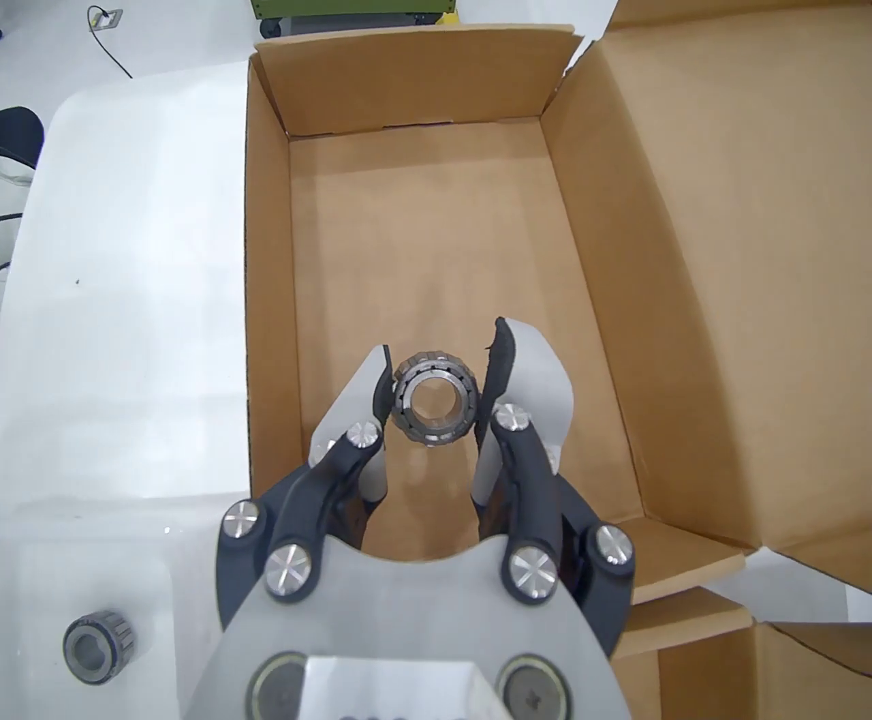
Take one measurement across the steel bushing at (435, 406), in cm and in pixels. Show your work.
Physical span: about 3.5 cm
Endpoints: (433, 445), (438, 351)
Span in pixels = sqrt((438 - 433)^2 + (445 - 351)^2) = 94 px
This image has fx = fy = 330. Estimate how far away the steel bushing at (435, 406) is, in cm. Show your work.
Distance = focal length * physical span / span in pixels = 330 * 3.5 / 94 = 12.3 cm
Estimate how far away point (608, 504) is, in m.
0.19
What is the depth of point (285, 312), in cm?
19.1
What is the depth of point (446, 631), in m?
0.05
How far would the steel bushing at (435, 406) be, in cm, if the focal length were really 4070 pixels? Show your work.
Distance = focal length * physical span / span in pixels = 4070 * 3.5 / 94 = 151.5 cm
